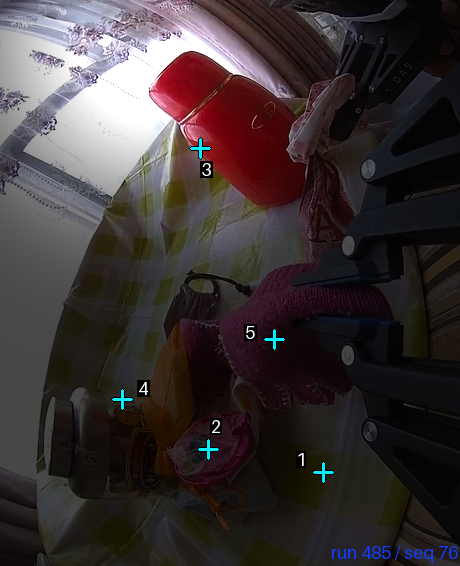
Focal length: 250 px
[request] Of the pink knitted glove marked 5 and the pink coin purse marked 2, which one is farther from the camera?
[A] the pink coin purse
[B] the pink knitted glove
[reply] [A]
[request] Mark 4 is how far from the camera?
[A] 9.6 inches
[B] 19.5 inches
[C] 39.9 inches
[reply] [A]
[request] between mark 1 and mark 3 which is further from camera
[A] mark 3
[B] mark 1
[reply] [A]
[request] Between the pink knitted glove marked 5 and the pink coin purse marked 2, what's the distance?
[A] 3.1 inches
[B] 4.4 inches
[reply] [B]
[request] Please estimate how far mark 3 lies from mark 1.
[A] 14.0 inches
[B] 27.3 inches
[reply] [A]
